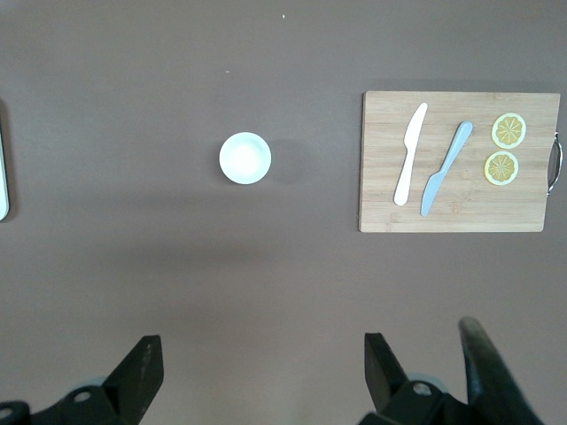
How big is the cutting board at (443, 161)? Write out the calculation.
Physical size: about 32.1 cm
Opposite edges: (361, 161), (547, 163)
Size in pixels = sqrt((547 - 361)^2 + (163 - 161)^2) = 186 px
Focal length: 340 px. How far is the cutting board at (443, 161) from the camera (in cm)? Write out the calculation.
Distance from the camera = focal length * physical size / size in pixels = 340 * 32.1 / 186 = 58.7 cm
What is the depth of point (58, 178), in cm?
58.6
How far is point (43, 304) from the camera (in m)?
0.617
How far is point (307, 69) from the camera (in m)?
0.565
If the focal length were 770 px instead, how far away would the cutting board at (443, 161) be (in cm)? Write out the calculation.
Distance from the camera = focal length * physical size / size in pixels = 770 * 32.1 / 186 = 132.9 cm
